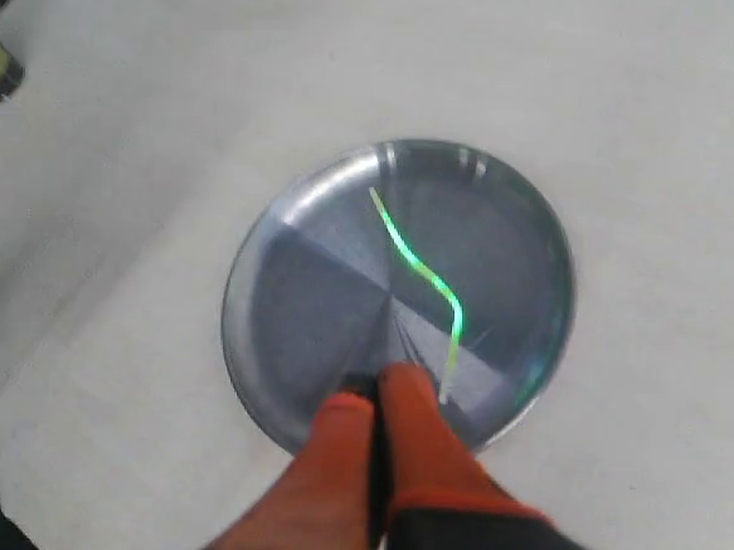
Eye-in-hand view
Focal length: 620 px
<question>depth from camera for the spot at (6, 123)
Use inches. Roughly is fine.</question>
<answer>around 27 inches</answer>
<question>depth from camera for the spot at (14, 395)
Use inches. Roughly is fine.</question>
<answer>around 20 inches</answer>
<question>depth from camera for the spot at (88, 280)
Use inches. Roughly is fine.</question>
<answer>around 22 inches</answer>
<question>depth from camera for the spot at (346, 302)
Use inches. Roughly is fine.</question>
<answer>around 18 inches</answer>
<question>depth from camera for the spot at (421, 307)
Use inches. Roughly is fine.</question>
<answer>around 18 inches</answer>
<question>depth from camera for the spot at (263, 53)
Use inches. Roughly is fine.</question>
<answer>around 25 inches</answer>
